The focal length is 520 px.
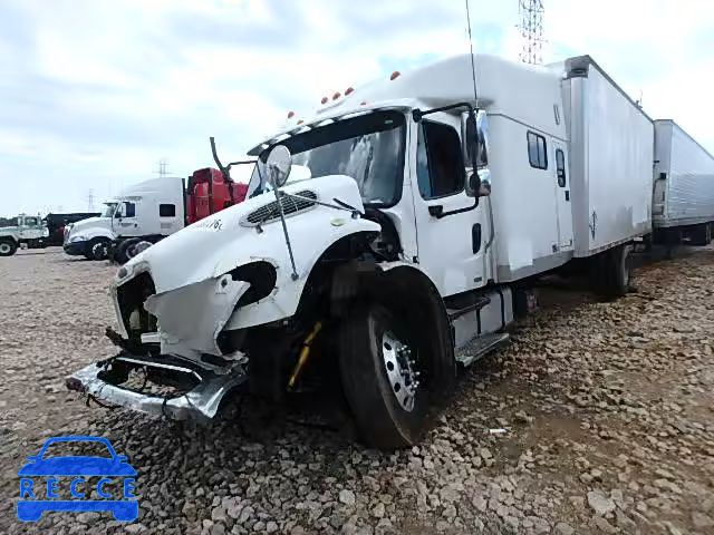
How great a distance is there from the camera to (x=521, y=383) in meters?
4.84

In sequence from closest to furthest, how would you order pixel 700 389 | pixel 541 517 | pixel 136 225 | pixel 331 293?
pixel 541 517, pixel 331 293, pixel 700 389, pixel 136 225

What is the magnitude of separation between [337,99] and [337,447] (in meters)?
3.59

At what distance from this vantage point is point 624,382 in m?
4.74

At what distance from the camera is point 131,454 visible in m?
3.67

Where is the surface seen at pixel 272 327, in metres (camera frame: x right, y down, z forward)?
(-0.49, 0.35, 3.05)

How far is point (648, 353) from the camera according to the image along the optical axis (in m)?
5.56

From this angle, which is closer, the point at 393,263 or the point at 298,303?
the point at 298,303

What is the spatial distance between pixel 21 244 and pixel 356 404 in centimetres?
4058

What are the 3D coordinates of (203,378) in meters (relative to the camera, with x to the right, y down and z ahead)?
(-0.86, 0.62, 2.93)

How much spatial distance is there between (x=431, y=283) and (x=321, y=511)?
5.65 feet

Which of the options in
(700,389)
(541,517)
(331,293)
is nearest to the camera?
(541,517)

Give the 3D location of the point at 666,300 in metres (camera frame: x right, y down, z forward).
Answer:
(5.00, 0.53, 8.41)

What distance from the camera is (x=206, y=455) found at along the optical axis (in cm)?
358

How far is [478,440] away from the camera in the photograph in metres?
3.71

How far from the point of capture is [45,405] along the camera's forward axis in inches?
185

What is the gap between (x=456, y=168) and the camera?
14.7ft

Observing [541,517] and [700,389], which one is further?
[700,389]

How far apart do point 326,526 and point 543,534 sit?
114 centimetres

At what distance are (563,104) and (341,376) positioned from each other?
5.30 m

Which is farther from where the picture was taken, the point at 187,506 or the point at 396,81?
the point at 396,81

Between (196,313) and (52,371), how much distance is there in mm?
3842

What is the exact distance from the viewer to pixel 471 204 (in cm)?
480
